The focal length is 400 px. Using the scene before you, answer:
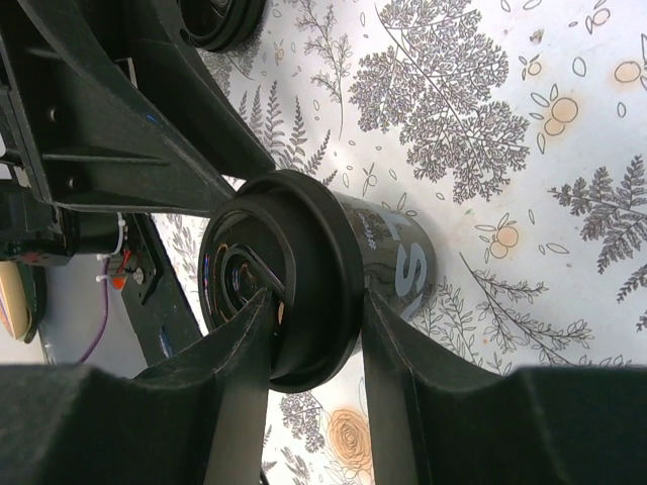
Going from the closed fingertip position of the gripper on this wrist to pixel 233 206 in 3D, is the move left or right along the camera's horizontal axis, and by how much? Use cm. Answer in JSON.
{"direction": "left", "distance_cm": 3.3}

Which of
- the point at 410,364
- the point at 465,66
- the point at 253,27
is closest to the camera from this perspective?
the point at 410,364

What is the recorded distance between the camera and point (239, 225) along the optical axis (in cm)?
15.4

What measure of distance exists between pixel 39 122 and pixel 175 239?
269mm

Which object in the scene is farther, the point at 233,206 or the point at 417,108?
the point at 417,108

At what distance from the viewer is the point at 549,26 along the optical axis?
0.175 meters

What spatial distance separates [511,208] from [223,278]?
0.137 meters

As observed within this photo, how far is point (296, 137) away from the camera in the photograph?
0.287 m

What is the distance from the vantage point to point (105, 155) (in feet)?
0.537

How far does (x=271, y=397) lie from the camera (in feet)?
1.032

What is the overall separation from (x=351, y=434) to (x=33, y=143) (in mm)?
236

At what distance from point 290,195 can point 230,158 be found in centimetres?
7.3

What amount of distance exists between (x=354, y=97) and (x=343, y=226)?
5.64 inches

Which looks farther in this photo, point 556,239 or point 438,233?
point 438,233

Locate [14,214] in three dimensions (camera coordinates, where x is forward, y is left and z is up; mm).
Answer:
(381, 300, 31)

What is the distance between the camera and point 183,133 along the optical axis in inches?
8.04

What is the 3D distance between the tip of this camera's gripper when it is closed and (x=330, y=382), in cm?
14.3

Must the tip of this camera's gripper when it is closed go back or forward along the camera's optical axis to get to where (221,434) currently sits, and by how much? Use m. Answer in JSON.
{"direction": "back", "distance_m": 0.083}

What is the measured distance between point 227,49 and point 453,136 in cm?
20.9

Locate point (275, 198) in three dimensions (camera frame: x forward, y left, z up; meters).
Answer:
(0.146, 0.018, 0.018)

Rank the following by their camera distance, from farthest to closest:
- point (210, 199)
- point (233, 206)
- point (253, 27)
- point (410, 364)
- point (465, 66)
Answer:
point (253, 27)
point (465, 66)
point (210, 199)
point (233, 206)
point (410, 364)

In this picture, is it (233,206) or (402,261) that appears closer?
(233,206)

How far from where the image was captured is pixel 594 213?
0.166 metres

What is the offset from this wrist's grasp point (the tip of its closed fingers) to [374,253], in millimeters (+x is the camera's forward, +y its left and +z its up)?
(13, -22, 17)

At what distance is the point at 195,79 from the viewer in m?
0.190

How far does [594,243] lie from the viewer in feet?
0.545

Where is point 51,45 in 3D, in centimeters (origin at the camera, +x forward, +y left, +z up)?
(14.7, 10.2, 7.5)
